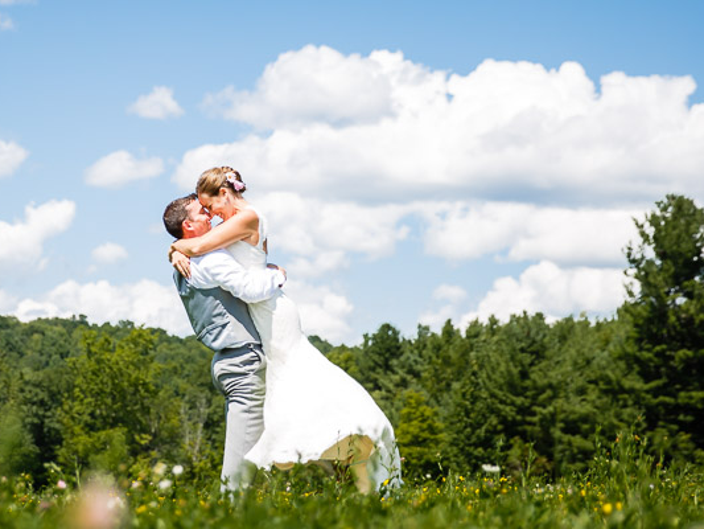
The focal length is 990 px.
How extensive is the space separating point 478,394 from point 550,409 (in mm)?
3795

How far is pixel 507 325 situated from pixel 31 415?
34362 mm

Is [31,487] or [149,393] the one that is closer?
[31,487]

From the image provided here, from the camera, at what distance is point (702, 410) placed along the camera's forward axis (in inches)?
1498

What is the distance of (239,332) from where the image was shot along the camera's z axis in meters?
7.51

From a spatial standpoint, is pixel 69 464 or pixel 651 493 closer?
pixel 651 493

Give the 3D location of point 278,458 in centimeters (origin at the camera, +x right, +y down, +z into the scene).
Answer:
(-55, 142, 729)

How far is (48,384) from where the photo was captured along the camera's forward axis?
238 ft

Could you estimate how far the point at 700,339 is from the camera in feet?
125

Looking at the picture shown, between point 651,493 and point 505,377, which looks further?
point 505,377

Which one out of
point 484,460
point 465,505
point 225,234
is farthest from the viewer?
point 484,460

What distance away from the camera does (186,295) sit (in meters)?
7.73

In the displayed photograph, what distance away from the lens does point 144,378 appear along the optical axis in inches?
1886

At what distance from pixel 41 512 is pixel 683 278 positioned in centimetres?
3684

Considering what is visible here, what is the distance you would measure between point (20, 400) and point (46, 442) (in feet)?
13.7

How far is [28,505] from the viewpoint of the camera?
486cm

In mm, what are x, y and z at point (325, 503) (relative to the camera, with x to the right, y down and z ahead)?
(-116, 1027, 4298)

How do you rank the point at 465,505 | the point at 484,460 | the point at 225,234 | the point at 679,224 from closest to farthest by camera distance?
the point at 465,505 < the point at 225,234 < the point at 679,224 < the point at 484,460

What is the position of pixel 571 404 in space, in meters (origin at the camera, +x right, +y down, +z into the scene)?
(9.96, 6.39, 46.95)

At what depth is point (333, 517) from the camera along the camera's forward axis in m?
3.74

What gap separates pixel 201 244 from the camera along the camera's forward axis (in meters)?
7.50

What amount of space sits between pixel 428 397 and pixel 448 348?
428 inches

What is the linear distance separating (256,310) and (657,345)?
32.9 m
